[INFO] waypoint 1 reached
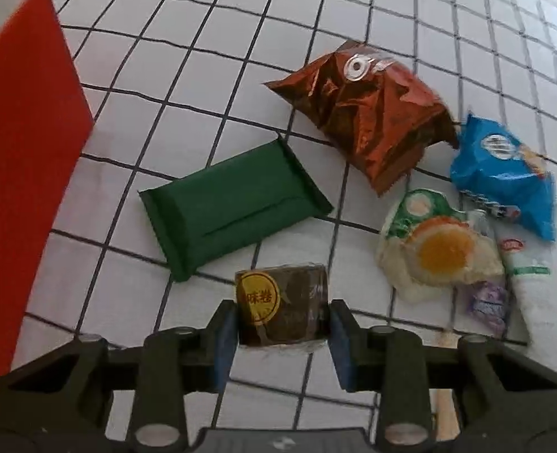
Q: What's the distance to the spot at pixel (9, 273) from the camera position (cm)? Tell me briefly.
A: It's about 16.9 cm away.
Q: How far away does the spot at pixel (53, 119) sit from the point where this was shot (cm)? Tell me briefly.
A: The depth is 18.0 cm.
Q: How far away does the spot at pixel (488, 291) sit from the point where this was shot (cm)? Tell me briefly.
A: Somewhere near 21.6 cm.
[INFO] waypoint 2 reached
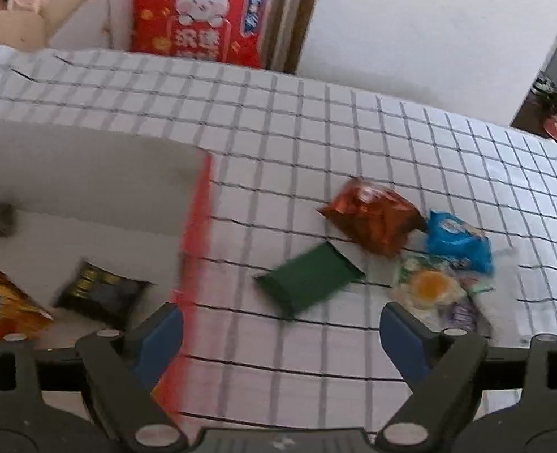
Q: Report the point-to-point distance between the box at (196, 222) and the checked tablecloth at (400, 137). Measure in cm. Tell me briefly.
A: That's roughly 35.5 cm.
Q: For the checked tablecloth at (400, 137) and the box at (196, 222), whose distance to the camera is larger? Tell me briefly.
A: The checked tablecloth is further.
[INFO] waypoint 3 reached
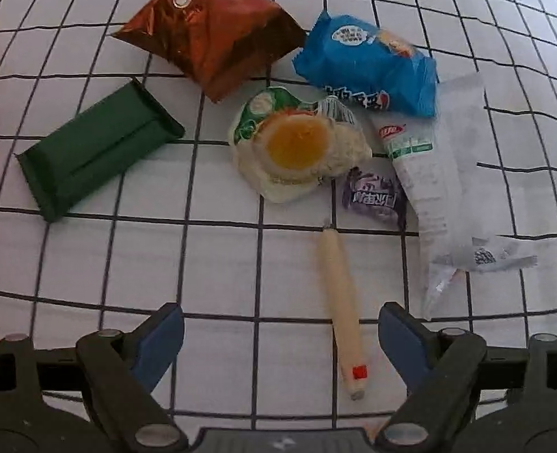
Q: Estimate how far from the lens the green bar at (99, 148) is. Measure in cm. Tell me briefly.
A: Approximately 21.0 cm.
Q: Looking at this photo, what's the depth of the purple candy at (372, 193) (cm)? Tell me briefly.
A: About 21.7 cm.
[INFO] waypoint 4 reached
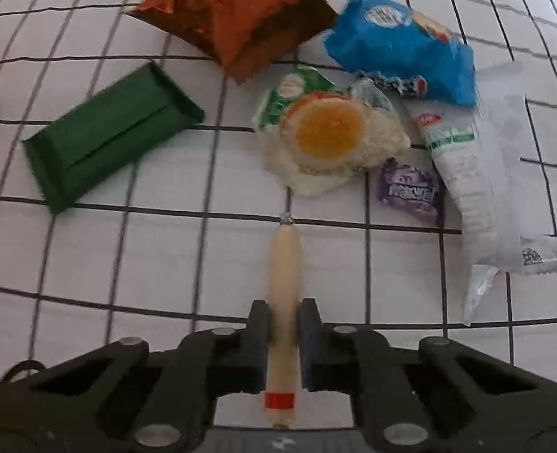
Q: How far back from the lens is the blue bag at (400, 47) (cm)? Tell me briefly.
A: The depth is 19.3 cm.
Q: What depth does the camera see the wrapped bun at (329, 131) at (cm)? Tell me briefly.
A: The camera is 18.0 cm from the wrapped bun at (329, 131).
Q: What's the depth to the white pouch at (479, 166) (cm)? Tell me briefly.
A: 17.4 cm.
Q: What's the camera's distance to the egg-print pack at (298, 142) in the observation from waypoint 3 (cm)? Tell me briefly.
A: It's 20.0 cm away.
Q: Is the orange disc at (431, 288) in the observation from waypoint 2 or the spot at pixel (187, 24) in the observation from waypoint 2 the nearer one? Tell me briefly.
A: It looks like the orange disc at (431, 288) in the observation from waypoint 2 is nearer.
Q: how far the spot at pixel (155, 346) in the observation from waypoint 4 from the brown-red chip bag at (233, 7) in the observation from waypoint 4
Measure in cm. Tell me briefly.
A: approx 15.9 cm
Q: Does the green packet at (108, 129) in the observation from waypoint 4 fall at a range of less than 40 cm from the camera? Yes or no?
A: Yes.
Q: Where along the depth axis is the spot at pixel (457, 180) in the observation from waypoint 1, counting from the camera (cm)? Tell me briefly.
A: About 22.4 cm from the camera.
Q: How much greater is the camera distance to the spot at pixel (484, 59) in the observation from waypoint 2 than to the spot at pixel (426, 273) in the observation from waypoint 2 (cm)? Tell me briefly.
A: That's about 79.8 cm.
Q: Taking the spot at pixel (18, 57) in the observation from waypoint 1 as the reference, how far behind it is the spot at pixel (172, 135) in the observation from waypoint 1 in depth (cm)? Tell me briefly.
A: 9.9 cm, approximately.
